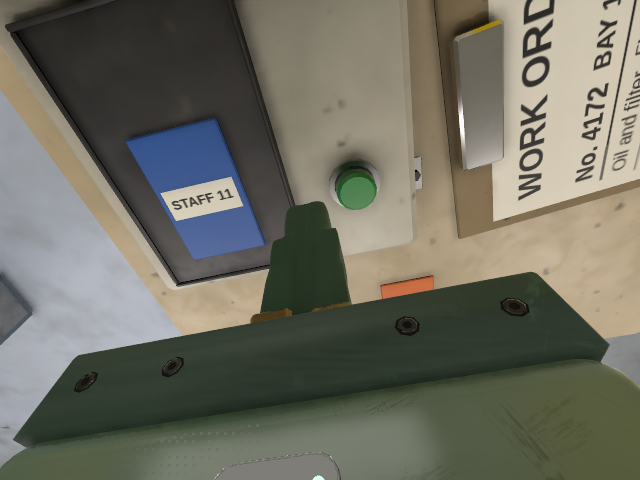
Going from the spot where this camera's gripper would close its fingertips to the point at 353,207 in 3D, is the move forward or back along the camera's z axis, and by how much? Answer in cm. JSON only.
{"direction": "forward", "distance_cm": 2.5}

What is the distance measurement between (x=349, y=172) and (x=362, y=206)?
2.2cm

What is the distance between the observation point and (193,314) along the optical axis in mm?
314

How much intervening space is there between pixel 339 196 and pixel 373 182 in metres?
0.021

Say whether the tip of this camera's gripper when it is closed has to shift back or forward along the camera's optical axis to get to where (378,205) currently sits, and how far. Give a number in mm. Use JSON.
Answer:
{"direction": "forward", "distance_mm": 42}

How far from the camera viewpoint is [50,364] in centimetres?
173.3

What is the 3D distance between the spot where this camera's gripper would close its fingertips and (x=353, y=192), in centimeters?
3.6

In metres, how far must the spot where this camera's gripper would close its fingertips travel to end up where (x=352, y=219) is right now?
0.055

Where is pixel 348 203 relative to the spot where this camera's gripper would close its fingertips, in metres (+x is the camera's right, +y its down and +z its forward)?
(0.023, -0.012, 0.023)

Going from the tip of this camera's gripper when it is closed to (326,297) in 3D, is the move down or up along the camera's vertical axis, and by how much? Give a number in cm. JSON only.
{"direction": "down", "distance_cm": 2.8}

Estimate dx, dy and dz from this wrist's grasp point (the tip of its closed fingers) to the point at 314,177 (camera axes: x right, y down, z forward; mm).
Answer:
(2, -29, 30)

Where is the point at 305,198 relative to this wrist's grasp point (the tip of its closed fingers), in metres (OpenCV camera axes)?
(-0.004, -0.017, 0.038)

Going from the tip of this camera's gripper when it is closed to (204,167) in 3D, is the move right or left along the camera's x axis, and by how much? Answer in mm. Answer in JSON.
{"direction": "left", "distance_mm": 63}

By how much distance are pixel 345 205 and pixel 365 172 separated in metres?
0.023

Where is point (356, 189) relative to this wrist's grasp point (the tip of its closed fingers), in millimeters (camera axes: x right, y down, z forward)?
(27, -19, 18)

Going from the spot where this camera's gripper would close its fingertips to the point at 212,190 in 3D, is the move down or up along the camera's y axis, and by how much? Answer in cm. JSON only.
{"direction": "up", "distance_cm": 2.0}

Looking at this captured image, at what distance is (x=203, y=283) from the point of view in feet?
0.743

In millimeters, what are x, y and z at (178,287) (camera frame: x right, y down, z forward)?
(-111, 37, 228)

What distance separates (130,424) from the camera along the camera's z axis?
5.5 cm

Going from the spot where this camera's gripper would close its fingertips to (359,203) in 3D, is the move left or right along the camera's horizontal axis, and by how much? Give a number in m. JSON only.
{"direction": "right", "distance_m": 0.029}
